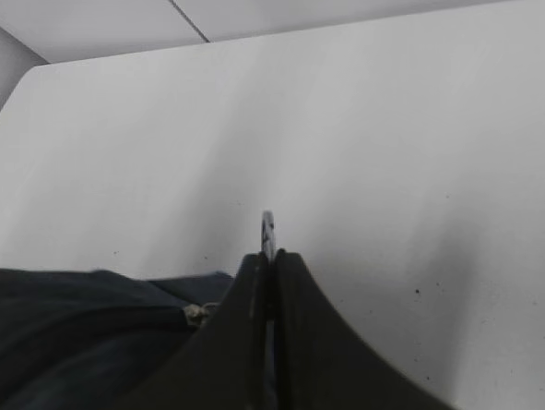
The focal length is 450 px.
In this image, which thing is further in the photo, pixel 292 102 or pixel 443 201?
pixel 292 102

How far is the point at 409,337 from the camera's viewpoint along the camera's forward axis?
221mm

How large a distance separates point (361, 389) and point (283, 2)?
346mm

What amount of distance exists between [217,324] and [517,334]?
0.558 feet

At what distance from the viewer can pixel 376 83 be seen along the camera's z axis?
0.300 meters

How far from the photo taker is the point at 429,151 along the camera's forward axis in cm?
25.9

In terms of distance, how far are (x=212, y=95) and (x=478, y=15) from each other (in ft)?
0.686

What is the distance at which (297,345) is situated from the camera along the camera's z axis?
0.255ft

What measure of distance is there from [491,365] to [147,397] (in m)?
0.184

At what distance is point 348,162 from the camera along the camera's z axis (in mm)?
285

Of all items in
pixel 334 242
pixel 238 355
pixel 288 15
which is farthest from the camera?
pixel 288 15

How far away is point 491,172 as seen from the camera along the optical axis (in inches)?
9.25

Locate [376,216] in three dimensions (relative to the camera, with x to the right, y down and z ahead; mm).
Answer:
(60, 7, 260)

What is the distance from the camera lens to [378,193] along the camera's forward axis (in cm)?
26.5

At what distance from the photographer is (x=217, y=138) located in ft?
1.176

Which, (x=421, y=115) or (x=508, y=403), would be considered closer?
(x=508, y=403)

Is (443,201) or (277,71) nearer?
(443,201)

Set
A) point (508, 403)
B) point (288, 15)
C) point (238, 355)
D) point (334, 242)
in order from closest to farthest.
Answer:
point (238, 355)
point (508, 403)
point (334, 242)
point (288, 15)

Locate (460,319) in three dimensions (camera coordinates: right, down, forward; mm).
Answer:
(88, 54, 215)

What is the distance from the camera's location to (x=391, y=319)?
22.9 cm

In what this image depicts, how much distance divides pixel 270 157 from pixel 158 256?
0.112m

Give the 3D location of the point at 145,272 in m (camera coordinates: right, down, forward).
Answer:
(-0.095, 0.050, 0.341)

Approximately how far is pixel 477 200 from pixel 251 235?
0.456 ft
